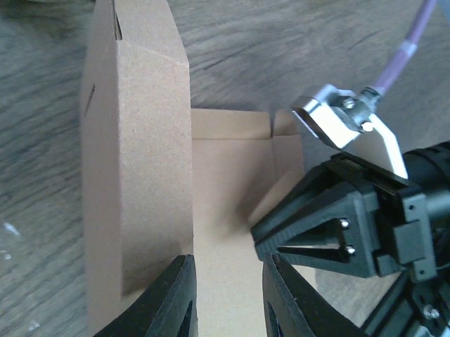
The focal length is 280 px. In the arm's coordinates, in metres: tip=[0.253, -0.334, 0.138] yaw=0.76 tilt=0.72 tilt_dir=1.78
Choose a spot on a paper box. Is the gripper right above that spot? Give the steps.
Paper box: at (177, 177)
Where the gripper would land: (159, 241)
Gap right in the picture ≈ -0.019 m (measured in the arm's xy plane; from this camera angle, the point appears right of the landing spot)
Gap up in the picture ≈ 0.033 m
Picture right, in the arm's axes = (cos(yaw), sin(yaw)) = (cos(0.76), sin(0.76)) = (0.725, 0.689)
Picture up, in the arm's axes = (-sin(yaw), cos(yaw)) = (-0.689, 0.725)
Move = gap right × picture right + gap up × picture up = -0.019 × (0.725, 0.689) + 0.033 × (-0.689, 0.725) = (-0.037, 0.011) m
Goal = tip + move = (0.253, -0.334) + (-0.037, 0.011) = (0.216, -0.323) m
Distance to move = √((-0.037)² + 0.011²) = 0.039 m
Lined up (within 0.02 m)? 0.039 ≥ 0.02, so no
